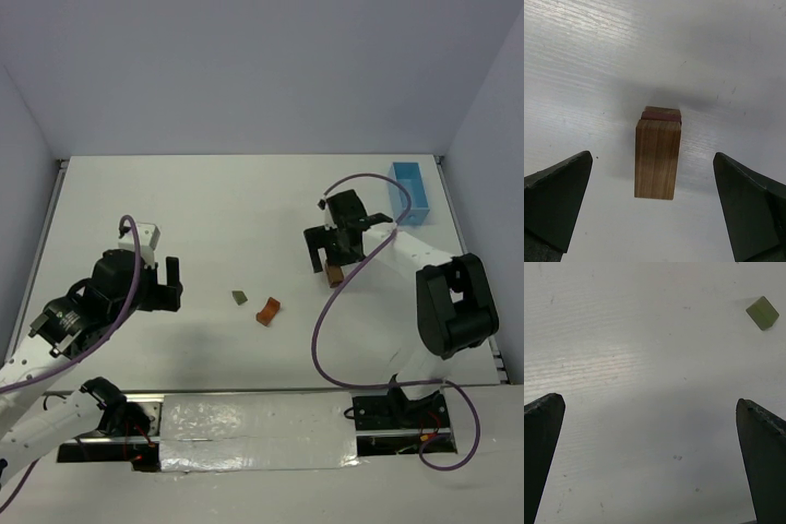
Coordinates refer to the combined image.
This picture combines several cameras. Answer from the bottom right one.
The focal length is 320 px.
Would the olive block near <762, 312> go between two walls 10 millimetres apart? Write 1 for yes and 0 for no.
0

